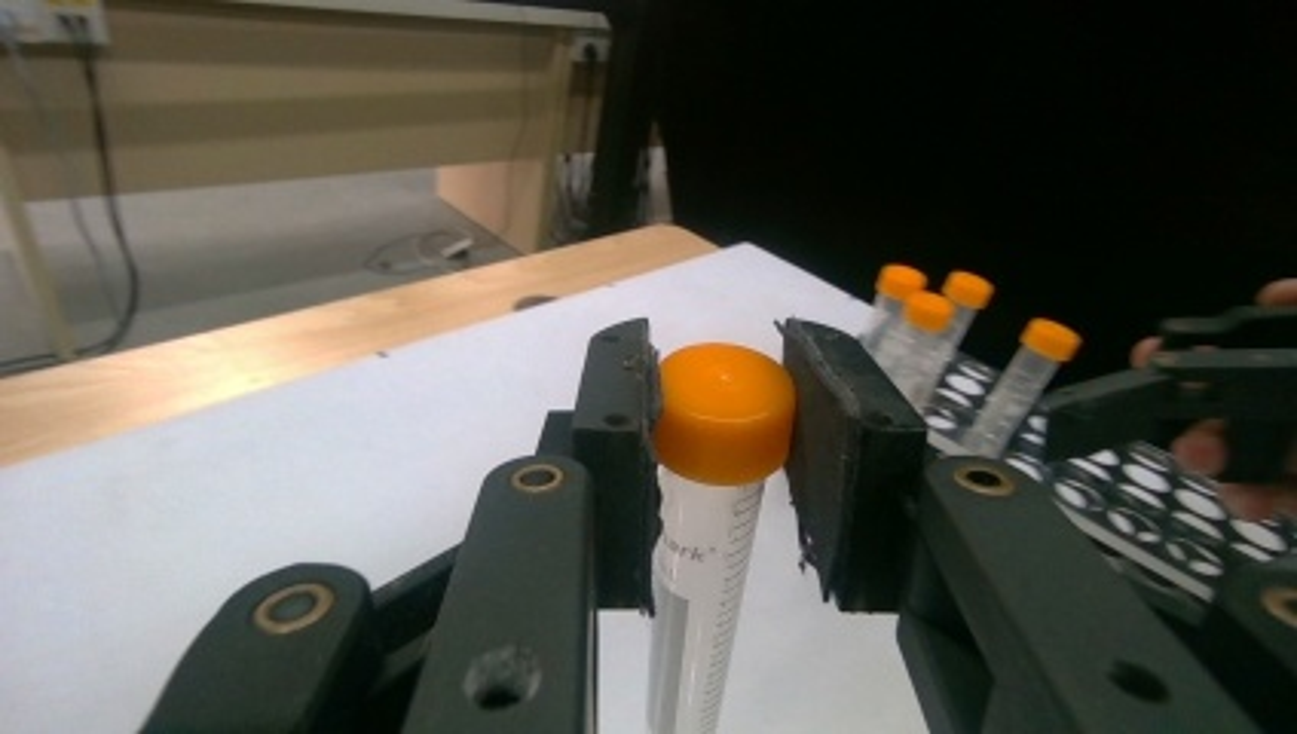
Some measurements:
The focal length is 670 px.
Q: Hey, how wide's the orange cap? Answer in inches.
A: 0.7
